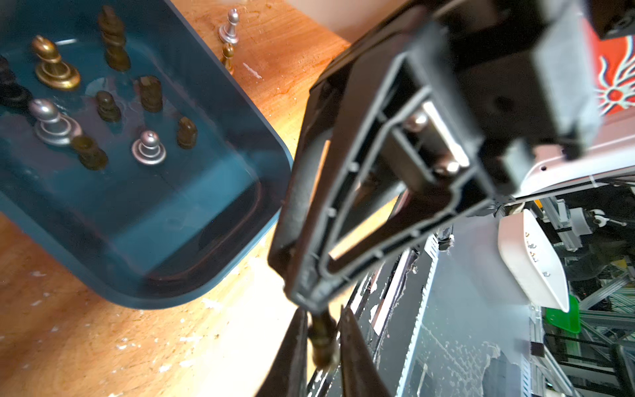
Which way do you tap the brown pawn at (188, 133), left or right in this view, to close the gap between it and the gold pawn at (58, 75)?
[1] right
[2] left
2

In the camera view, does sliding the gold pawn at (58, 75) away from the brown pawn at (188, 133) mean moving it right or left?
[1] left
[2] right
1

